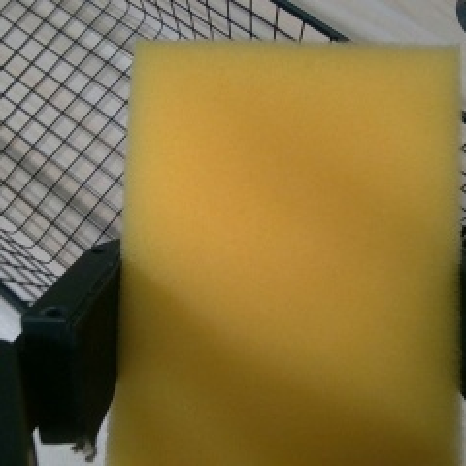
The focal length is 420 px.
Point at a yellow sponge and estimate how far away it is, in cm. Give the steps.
Location: (290, 344)
Endpoints: (122, 253), (456, 256)
Size in the image = √((456 − 122)² + (256 − 253)²) = 334 px
Physical size ≈ 6.6 cm
Depth = focal length × physical size / size in the image = 420 × 6.6 / 334 = 8.3 cm
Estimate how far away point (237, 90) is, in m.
0.08
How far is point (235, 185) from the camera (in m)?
0.08
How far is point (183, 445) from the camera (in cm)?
8.0
